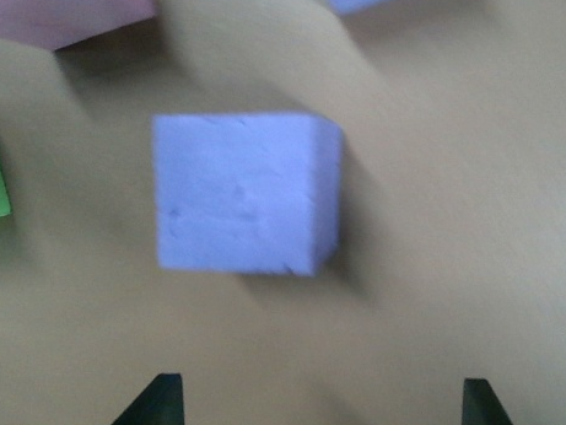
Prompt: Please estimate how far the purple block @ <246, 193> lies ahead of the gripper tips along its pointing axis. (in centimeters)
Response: 1.7 centimeters ahead.

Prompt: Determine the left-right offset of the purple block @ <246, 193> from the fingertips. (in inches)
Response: Maybe 1.2 inches to the left.

